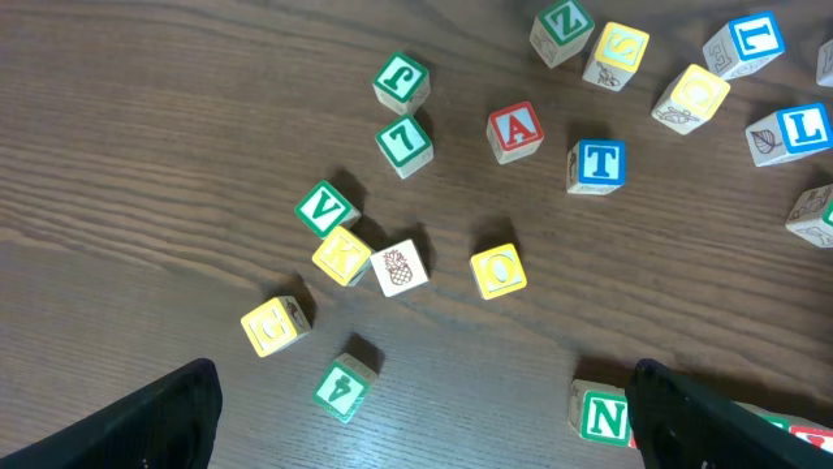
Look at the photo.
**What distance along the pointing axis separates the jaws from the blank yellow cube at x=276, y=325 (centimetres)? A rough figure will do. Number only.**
15

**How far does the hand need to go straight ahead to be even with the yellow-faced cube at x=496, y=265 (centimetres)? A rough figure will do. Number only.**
17

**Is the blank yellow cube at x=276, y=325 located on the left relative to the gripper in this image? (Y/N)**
Y.

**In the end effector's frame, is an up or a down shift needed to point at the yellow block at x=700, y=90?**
up

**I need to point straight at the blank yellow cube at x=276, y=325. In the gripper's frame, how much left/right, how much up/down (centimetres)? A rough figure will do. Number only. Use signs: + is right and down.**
(-9, +10)

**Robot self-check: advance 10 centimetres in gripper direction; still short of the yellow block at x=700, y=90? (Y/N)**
Y.

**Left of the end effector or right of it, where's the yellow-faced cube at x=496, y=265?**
right

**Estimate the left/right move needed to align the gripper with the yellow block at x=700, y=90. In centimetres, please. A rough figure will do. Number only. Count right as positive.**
+19

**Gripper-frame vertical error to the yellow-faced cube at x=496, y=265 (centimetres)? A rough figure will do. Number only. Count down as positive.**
+7

